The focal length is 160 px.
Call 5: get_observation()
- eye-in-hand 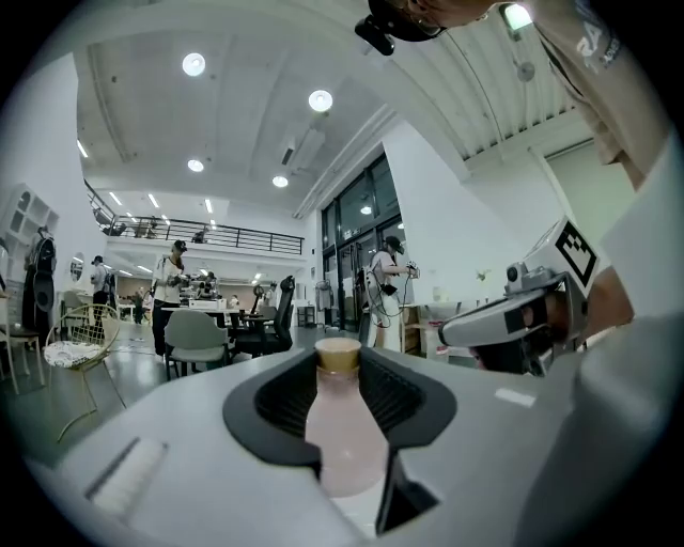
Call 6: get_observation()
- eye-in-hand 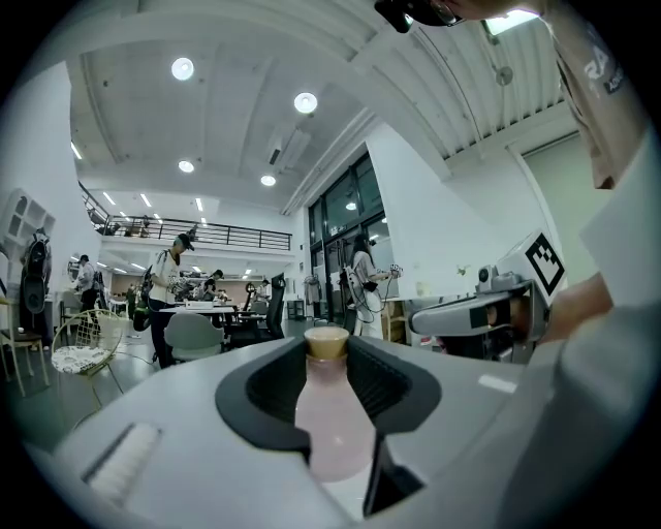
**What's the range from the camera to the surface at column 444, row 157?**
Approximately 185 cm.

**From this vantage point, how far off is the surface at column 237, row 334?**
Approximately 154 cm.

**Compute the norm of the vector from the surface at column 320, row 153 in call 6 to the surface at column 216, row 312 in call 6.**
Approximately 544 cm.

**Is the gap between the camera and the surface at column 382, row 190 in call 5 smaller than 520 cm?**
Yes.

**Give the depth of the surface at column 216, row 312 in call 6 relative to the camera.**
Approximately 123 cm.

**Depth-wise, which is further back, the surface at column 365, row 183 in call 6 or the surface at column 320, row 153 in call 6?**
The surface at column 320, row 153 in call 6.

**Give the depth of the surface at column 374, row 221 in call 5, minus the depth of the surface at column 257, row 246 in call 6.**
-196 cm.

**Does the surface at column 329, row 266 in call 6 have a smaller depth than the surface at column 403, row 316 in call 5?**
No.

